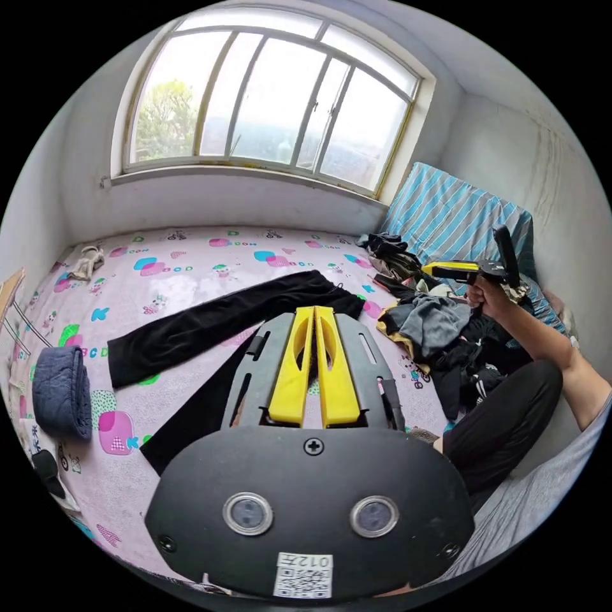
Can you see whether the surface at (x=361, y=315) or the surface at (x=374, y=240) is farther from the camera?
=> The surface at (x=374, y=240).
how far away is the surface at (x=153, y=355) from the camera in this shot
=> 38.8 cm.
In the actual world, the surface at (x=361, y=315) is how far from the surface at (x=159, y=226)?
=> 143.4 cm.
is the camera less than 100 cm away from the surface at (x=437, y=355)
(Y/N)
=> Y.
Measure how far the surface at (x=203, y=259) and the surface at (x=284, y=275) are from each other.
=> 42.9 cm.
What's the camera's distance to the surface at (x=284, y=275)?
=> 87.2 cm.
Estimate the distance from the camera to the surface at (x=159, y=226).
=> 91.0 cm.
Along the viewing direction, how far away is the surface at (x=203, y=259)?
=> 80.3 cm.
